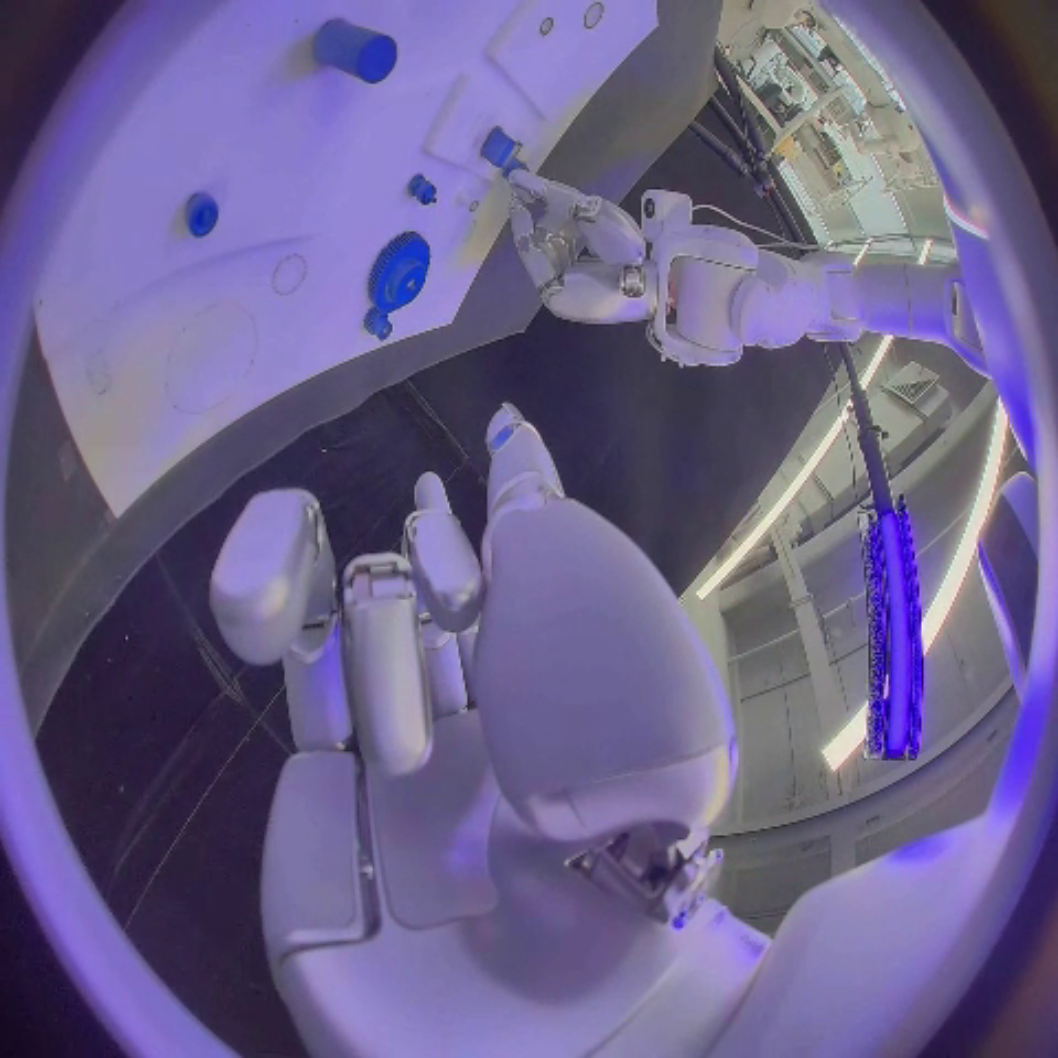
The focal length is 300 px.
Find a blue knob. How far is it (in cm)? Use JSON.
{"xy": [397, 272], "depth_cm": 19.4}
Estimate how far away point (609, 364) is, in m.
0.910
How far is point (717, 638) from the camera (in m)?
2.372
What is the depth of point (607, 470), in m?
1.066
